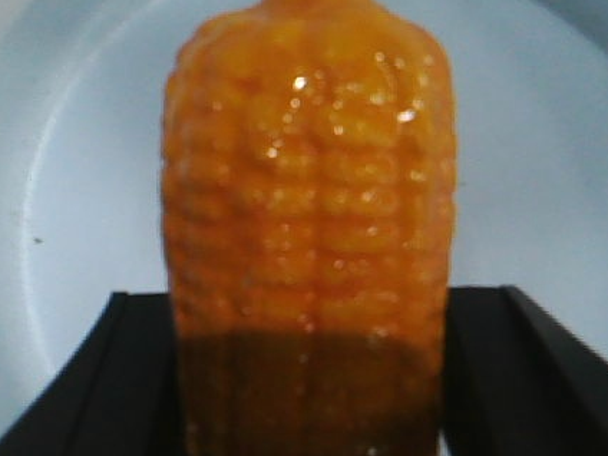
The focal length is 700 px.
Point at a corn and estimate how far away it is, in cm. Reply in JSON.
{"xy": [310, 119], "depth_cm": 8.6}
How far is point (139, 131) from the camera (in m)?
0.18
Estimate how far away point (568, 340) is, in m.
0.09
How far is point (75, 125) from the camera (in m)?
0.18
